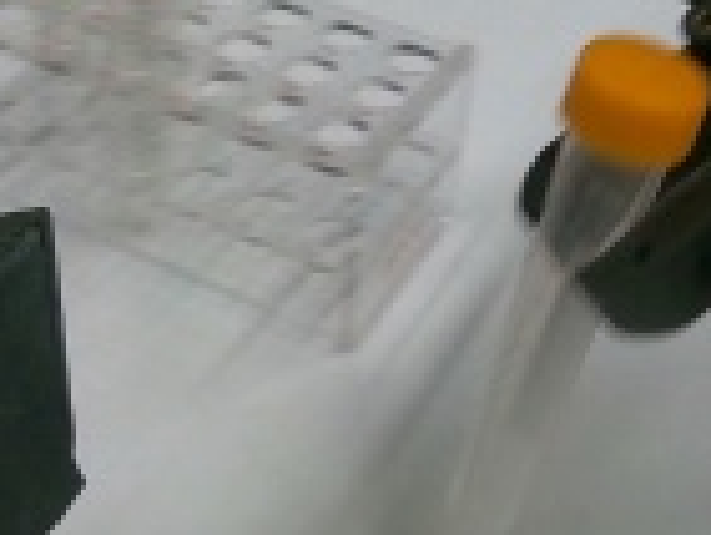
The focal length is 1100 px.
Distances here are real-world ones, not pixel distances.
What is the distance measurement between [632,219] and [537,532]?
0.499ft

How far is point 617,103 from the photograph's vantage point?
0.526ft

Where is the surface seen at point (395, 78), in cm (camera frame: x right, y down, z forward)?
(1.3, -6.0, 34.3)

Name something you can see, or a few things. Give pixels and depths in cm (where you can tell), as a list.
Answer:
- tube (572, 275): 18.4 cm
- clear plastic rack (254, 133)

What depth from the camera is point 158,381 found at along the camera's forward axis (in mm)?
338

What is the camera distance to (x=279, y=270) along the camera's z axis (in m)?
0.372

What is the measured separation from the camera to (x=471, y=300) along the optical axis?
37.0cm

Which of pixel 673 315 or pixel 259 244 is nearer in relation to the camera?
pixel 673 315

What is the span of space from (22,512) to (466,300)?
0.288 meters

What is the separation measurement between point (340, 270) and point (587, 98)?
17.0 centimetres

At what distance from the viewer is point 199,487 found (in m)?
0.310

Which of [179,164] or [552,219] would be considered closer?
[552,219]

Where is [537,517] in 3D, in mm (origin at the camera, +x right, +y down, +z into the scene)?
(51, 70, 307)

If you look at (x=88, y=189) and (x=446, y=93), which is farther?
(x=88, y=189)

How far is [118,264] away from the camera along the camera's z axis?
1.226ft

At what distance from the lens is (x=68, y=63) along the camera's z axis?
340mm

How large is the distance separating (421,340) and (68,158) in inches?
5.73

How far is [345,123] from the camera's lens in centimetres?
32.9
